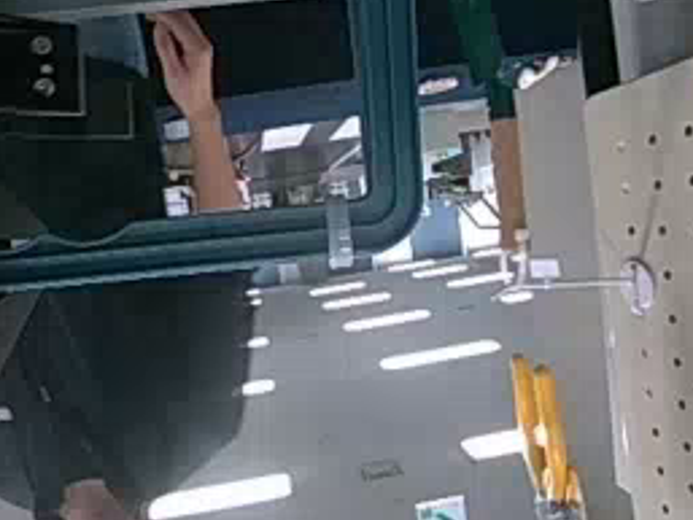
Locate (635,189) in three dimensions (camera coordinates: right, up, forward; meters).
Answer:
(0.190, 0.046, 0.409)

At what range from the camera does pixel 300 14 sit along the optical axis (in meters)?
1.414

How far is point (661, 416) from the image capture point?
0.419 m

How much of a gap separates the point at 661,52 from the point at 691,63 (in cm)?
7.8

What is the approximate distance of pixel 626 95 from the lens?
1.323ft

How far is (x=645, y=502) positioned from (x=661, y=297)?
0.541 feet

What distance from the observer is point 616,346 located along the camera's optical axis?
0.466 metres

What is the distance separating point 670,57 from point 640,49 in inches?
1.22

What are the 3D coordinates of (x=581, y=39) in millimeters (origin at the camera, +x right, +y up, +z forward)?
(157, 150, 418)

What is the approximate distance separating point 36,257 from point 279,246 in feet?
0.169

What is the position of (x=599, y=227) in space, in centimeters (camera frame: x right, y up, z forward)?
(18.5, 2.3, 45.2)

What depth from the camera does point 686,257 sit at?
0.375 m

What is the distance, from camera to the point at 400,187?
0.388 ft

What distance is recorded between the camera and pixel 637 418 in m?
0.447

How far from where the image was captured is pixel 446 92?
171.0 centimetres

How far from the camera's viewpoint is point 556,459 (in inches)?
15.42
